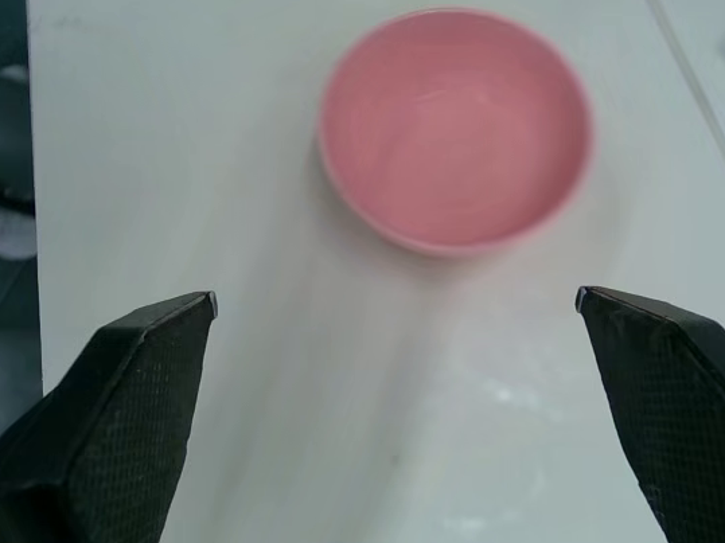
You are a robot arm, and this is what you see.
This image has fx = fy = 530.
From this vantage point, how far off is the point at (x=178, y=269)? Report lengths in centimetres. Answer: Its depth is about 29.4 centimetres.
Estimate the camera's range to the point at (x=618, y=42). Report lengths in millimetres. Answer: 342 millimetres from the camera.
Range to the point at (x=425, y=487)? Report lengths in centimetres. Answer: Depth: 26.7 centimetres.
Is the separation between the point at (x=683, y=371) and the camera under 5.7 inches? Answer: yes
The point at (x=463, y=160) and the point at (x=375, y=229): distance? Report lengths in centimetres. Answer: Somewhere around 6.9 centimetres.
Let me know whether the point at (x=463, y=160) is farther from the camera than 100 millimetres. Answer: yes
